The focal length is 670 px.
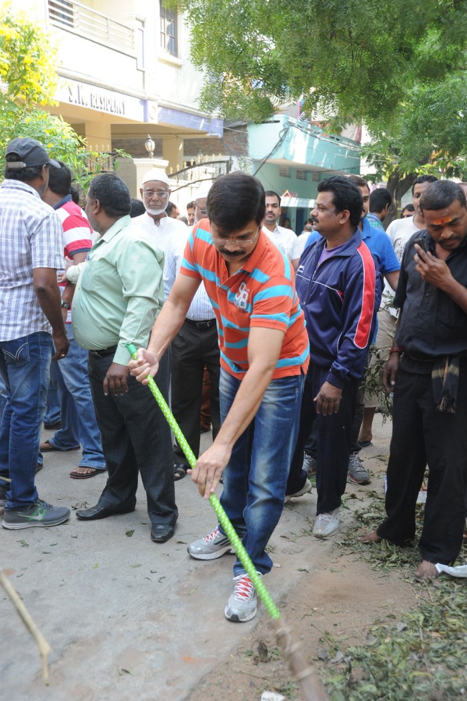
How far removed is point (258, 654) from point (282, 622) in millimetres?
771

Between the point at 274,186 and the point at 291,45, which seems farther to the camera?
the point at 274,186

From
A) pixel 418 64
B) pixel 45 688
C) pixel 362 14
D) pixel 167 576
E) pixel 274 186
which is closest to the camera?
pixel 45 688

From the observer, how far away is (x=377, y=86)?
594 cm

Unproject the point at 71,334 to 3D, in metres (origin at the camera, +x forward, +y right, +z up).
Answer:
(5.43, -1.32, 0.13)

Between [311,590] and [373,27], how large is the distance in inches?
153

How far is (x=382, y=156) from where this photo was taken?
1911 cm

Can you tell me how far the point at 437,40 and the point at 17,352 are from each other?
415cm

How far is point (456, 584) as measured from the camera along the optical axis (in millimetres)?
3652

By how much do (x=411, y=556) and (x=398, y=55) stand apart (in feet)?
13.7

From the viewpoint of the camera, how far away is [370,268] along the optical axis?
4051 mm

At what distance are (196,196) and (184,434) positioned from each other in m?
2.35

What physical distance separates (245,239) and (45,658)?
1809mm

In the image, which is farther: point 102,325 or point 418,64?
point 418,64

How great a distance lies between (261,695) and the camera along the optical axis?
109 inches

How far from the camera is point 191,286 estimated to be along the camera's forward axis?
348cm

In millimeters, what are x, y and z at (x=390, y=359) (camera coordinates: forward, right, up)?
(4148, 975, -56)

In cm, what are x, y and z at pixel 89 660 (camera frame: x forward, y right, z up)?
(294, -64, -137)

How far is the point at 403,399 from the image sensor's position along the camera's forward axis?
12.6 feet

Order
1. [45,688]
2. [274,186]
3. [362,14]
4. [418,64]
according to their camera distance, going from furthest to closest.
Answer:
[274,186] > [418,64] > [362,14] > [45,688]

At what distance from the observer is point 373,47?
18.1 feet

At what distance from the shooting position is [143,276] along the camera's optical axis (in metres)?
3.90
